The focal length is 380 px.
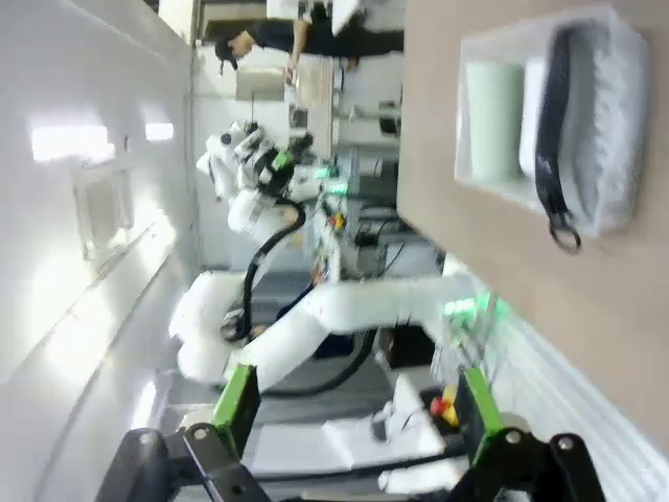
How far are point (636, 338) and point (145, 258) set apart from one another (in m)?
3.682

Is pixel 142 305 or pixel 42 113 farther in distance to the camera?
pixel 142 305

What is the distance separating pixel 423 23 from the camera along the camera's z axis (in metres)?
0.728

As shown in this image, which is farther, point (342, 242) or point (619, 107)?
point (342, 242)

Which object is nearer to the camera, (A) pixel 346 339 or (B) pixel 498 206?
(B) pixel 498 206

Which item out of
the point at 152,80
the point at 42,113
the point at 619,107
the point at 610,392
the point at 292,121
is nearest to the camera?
the point at 619,107

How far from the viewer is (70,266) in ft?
6.623

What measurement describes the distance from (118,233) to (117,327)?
77.7cm

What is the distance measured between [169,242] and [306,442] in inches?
137.81

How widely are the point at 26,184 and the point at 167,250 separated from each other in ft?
7.949

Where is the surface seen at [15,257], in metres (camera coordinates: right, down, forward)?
(-1.684, -0.015, 1.471)

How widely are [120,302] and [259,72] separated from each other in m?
3.979

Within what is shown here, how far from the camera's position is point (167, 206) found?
3.972m

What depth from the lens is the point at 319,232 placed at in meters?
3.017

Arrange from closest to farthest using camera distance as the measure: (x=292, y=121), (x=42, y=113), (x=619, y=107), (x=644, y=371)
(x=619, y=107), (x=644, y=371), (x=42, y=113), (x=292, y=121)

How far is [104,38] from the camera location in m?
2.134

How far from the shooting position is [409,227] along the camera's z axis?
259.7cm

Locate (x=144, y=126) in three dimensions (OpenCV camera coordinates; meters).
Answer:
(-1.885, -1.331, 3.239)

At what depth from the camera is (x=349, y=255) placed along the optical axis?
2.551 metres

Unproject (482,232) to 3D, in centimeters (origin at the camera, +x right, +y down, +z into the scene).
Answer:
(24.5, -4.7, 59.5)

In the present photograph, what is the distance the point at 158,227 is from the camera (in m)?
3.655

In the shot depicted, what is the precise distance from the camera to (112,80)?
7.979 ft

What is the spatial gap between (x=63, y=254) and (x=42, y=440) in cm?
114.6
